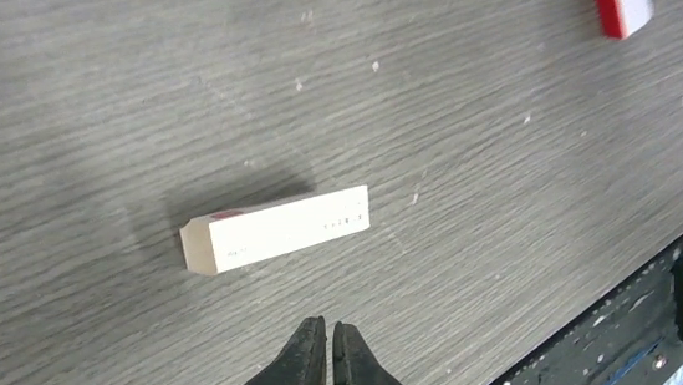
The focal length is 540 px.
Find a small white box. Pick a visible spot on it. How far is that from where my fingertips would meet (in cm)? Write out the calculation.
Where the fingertips would meet: pixel (326, 327), depth: about 14.9 cm
Small white box: pixel (275, 227), depth: about 15.7 cm
Forward = object depth - fingertip depth = 15.7 - 14.9 = 0.8 cm
Right of the fingertips: about -1.5 cm
Down from the fingertips: about -2.8 cm
Straight-line distance = sqrt(forward^2 + right^2 + down^2) = sqrt(0.8^2 + (-1.5)^2 + (-2.8)^2) = 3.3 cm
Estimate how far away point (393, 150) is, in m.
0.216
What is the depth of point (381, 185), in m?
0.216
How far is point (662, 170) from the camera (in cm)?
34.4
